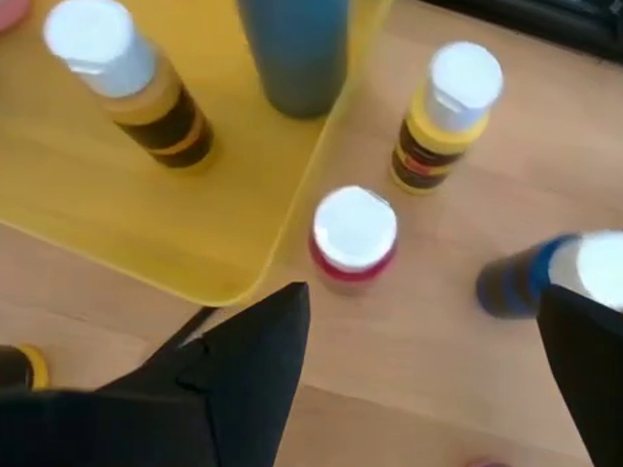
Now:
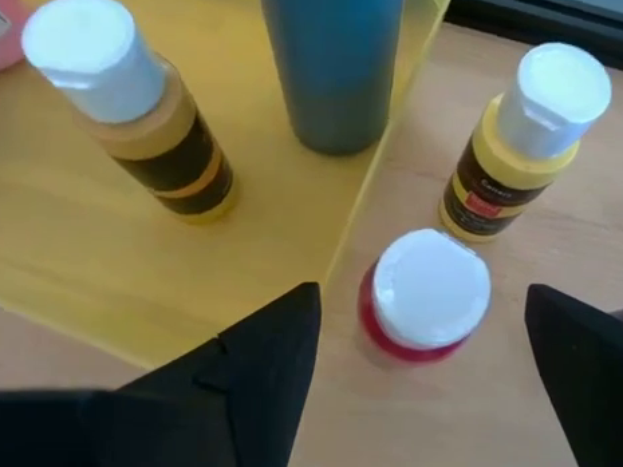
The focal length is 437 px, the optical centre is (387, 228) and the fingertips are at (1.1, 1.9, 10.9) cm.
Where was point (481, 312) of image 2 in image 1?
[389, 243]
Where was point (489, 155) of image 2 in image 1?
[416, 128]
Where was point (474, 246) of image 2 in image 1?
[401, 199]
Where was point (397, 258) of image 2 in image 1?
[329, 208]
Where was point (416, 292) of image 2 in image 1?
[343, 230]
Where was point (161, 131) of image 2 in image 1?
[153, 103]
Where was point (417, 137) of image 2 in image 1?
[372, 104]
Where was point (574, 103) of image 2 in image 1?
[471, 92]
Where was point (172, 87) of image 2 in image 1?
[160, 67]
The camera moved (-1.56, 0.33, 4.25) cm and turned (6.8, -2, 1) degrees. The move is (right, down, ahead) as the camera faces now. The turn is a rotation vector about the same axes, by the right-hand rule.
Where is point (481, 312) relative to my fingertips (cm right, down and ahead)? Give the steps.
Same point in image 1: (389, 243)
Lens distortion: small
Without the rotation = (389, 243) rotated by (-6.8, 2, -1) degrees = (405, 295)
Shift in x = 405 - 481 = -76 px
Pixels from centre = 405 - 387 = 18 px
Depth = (focal length * move right - pixels from centre * move ahead) / shift = (437 * (-1.56) - 18 * 4.25) / (-76) = (-681.72 - 76.5) / (-76) = -758.22 / (-76) = 10.0 cm
Right of the camera = (x - centre x) * depth / focal length = (481 - 387) * 10.0 / 437 = 2.2 cm
Down from the camera = (y - centre y) * depth / focal length = (312 - 228) * 10.0 / 437 = 1.9 cm
Offset = (right, down, depth) - fingertips = (2.2, 1.9, 10.0) - (1.1, 1.9, 10.9) = (1.1, 0.0, -0.9) cm
Would the fingertips close on that exact spot? yes
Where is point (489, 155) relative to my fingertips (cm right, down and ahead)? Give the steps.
Same point in image 1: (416, 128)
Lens distortion: small
Without the rotation = (416, 128) rotated by (-6.8, 2, -1) degrees = (429, 181)
Shift in x = 429 - 489 = -60 px
Pixels from centre = 429 - 387 = 42 px
Depth = (focal length * move right - pixels from centre * move ahead) / shift = (437 * (-1.56) - 42 * 4.25) / (-60) = (-681.72 - 178.5) / (-60) = -860.22 / (-60) = 14.3 cm
Right of the camera = (x - centre x) * depth / focal length = (489 - 387) * 14.3 / 437 = 3.3 cm
Down from the camera = (y - centre y) * depth / focal length = (155 - 228) * 14.3 / 437 = -2.4 cm
Offset = (right, down, depth) - fingertips = (3.3, -2.4, 14.3) - (1.1, 1.9, 10.9) = (2.2, -4.3, 3.4) cm
Would the fingertips close on that exact spot? no
